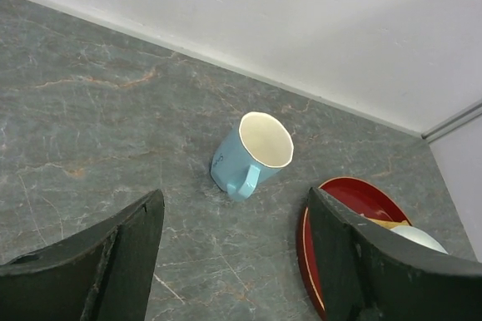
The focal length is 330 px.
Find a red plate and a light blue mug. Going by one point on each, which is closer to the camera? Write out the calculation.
Red plate: pixel (363, 197), depth ≈ 63.0 cm
Light blue mug: pixel (257, 147), depth ≈ 45.6 cm
Depths: 45.6 < 63.0
Closer to the camera: light blue mug
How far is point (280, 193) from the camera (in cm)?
53.6
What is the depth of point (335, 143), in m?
0.68
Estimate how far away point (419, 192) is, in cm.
74.7
